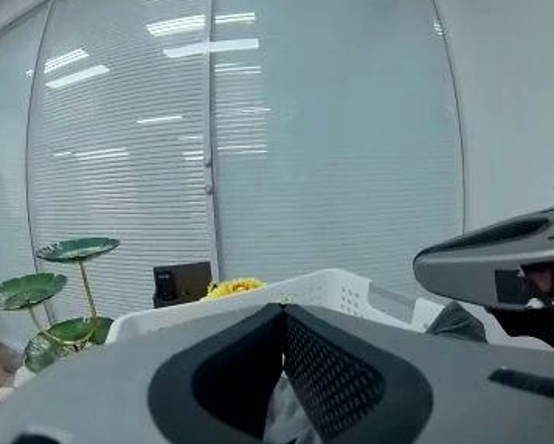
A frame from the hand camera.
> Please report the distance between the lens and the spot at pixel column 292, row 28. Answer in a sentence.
Measured from the camera, the spot at pixel column 292, row 28 is 30.3 inches away.
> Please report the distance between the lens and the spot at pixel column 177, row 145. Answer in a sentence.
Measured from the camera, the spot at pixel column 177, row 145 is 33.4 inches away.
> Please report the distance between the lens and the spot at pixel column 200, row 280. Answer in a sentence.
Measured from the camera, the spot at pixel column 200, row 280 is 24.5 inches away.
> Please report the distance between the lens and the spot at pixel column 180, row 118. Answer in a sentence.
Measured from the camera, the spot at pixel column 180, row 118 is 32.8 inches away.
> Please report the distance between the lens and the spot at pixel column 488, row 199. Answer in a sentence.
Measured from the camera, the spot at pixel column 488, row 199 is 33.5 inches away.
